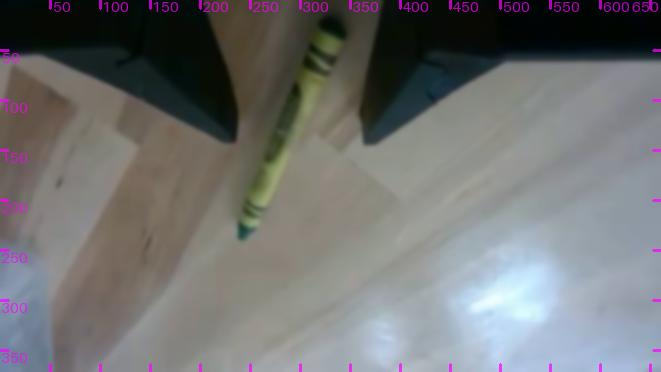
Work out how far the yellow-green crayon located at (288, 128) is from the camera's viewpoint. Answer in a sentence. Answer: The yellow-green crayon located at (288, 128) appears at a camera distance of 9.2 centimetres.
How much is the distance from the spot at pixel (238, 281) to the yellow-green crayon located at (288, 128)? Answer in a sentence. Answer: A string stretched from the spot at pixel (238, 281) to the yellow-green crayon located at (288, 128) would measure 7.4 centimetres.
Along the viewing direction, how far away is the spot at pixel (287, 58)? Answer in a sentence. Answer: By my estimate, the spot at pixel (287, 58) is 9.0 centimetres from the camera.
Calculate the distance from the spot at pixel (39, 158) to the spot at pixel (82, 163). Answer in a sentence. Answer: Going straight from the spot at pixel (39, 158) to the spot at pixel (82, 163) covers 1.4 centimetres.
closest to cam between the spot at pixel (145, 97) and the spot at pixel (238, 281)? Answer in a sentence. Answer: The nearer to the camera, of the spot at pixel (145, 97) and the spot at pixel (238, 281), is the spot at pixel (145, 97).
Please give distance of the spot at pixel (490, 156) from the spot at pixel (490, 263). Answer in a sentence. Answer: The vector from the spot at pixel (490, 156) to the spot at pixel (490, 263) has a length of 4.5 centimetres.
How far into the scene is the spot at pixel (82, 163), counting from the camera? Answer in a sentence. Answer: The picture puts the spot at pixel (82, 163) at a depth of 10.9 centimetres.
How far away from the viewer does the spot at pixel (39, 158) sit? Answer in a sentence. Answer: The scene depth at the spot at pixel (39, 158) is 10.8 centimetres.
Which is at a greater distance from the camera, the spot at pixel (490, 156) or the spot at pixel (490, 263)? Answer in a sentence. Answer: In this photo, of the spot at pixel (490, 156) and the spot at pixel (490, 263), the more distant one is the spot at pixel (490, 263).
